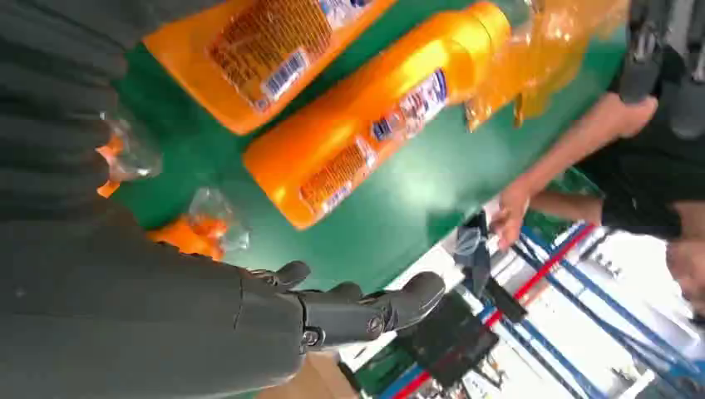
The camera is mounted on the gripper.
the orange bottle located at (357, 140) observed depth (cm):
29.4
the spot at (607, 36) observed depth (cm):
55.7
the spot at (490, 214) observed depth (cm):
88.8
